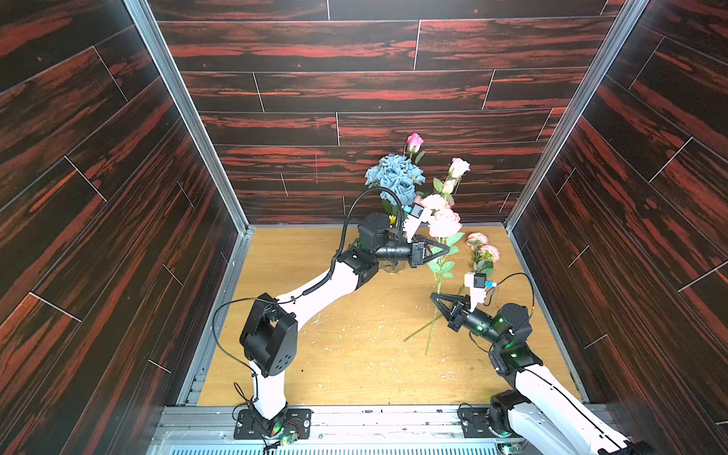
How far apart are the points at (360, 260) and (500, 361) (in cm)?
38.1
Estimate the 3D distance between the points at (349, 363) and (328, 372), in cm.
6.7
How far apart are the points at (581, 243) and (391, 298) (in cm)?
61.3
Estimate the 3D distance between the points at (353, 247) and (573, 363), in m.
0.83
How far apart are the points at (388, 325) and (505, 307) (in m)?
0.42
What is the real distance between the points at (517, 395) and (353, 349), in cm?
45.9
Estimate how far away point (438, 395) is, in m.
0.80
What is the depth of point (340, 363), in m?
0.86
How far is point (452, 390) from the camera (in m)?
0.81
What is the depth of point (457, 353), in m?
0.88
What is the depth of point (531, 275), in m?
1.11
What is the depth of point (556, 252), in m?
0.96
